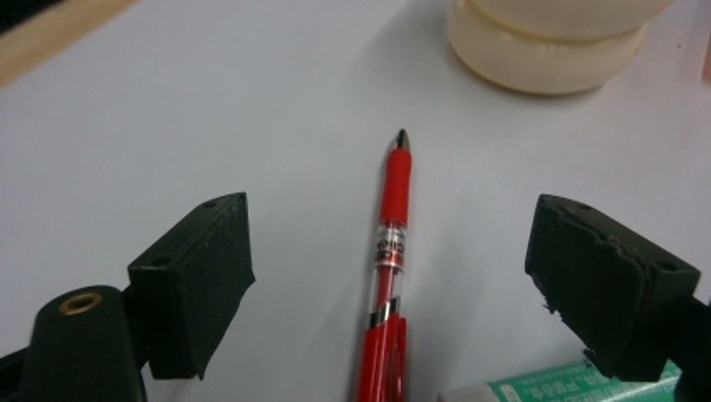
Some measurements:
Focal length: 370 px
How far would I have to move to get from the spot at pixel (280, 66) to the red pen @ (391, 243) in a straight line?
137 mm.
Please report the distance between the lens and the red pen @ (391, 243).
140 mm.
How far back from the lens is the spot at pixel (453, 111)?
192 mm.
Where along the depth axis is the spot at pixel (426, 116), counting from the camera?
190 mm.
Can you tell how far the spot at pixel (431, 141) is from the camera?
181 mm.
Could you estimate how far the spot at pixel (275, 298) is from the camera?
139 mm.
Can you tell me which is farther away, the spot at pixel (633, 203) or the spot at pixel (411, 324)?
The spot at pixel (633, 203).
